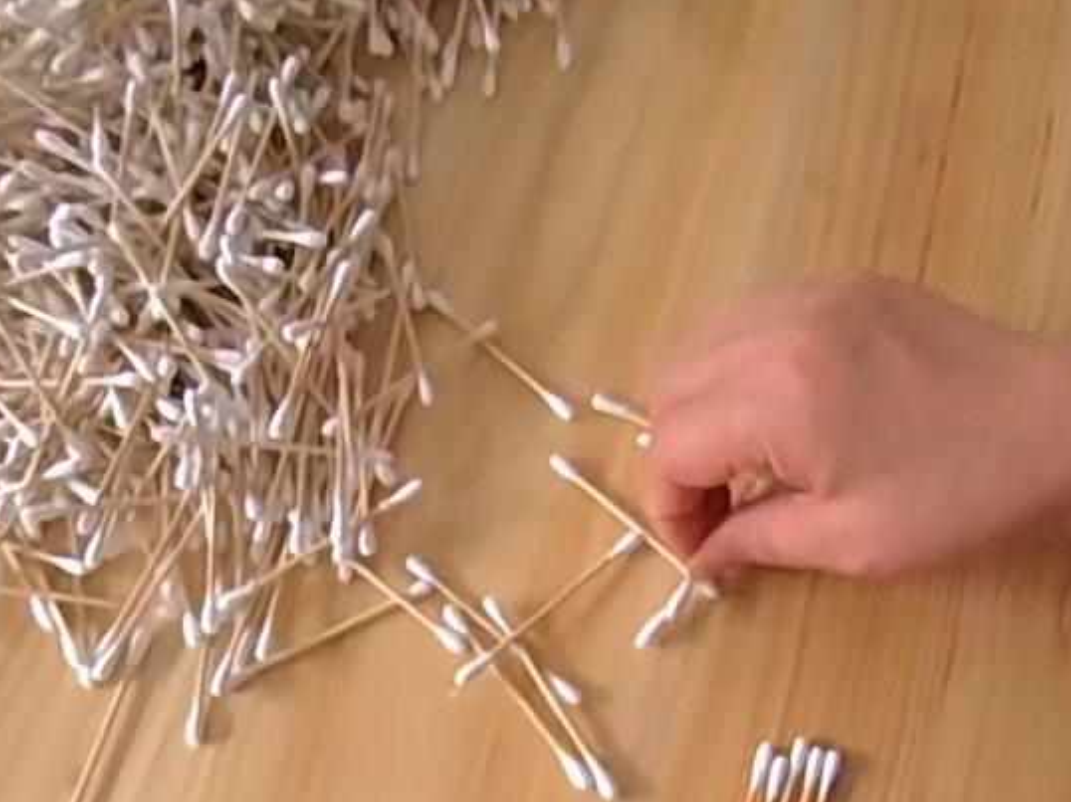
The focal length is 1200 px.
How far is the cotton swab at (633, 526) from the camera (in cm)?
37.8
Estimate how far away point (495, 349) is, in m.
0.404
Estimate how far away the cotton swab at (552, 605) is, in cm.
36.5
